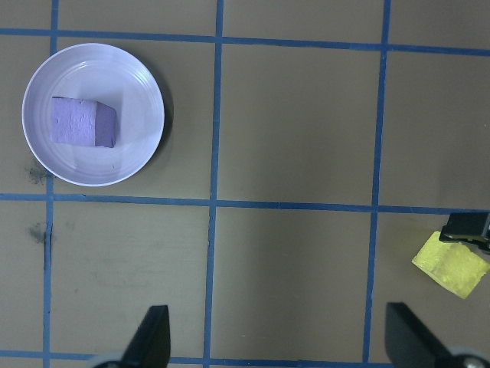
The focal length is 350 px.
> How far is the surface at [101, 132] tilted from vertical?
4 degrees
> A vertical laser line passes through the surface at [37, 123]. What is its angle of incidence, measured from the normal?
38 degrees
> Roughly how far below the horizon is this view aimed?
88 degrees
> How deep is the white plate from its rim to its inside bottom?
2.3 cm
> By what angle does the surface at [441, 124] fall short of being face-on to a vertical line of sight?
0 degrees
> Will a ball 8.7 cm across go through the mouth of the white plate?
yep
